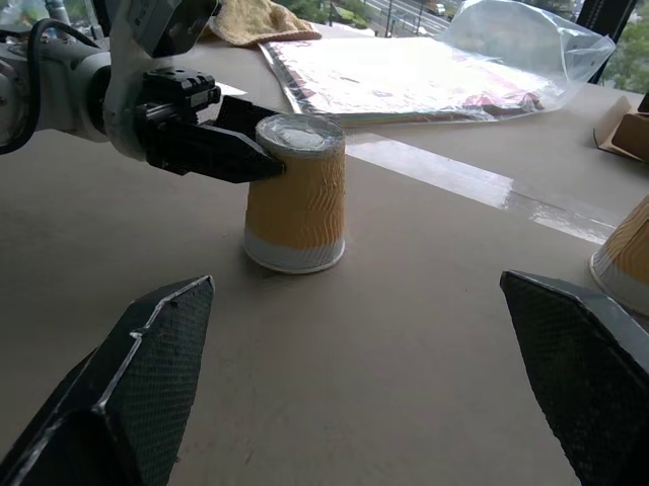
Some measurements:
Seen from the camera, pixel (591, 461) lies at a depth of 7 cm.
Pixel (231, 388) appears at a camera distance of 20 cm.
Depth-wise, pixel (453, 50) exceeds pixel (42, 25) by 41 cm.
